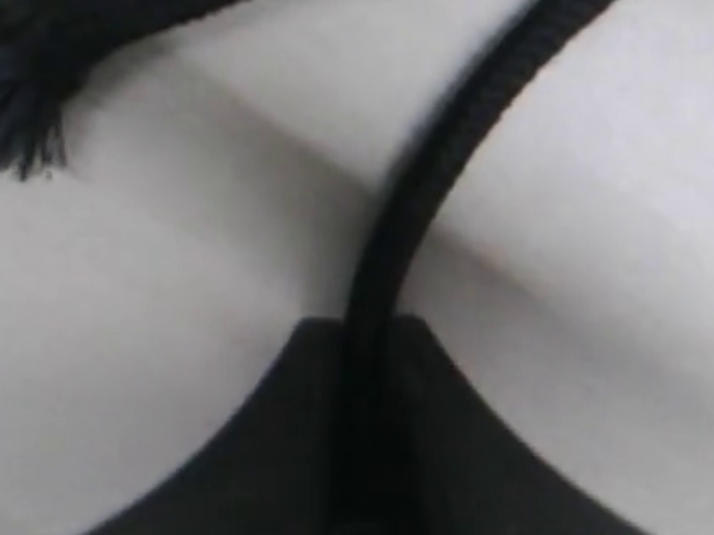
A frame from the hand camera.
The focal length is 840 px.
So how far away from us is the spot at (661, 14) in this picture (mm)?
Roughly 111 mm from the viewpoint.
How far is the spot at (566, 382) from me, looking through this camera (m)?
Somewhere near 0.13 m.
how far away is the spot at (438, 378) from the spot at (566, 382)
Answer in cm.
Somewhere around 4 cm.
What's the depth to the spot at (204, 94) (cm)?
Roughly 11 cm from the viewpoint.
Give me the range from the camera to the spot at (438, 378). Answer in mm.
Roughly 99 mm from the viewpoint.
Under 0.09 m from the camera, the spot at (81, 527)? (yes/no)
no
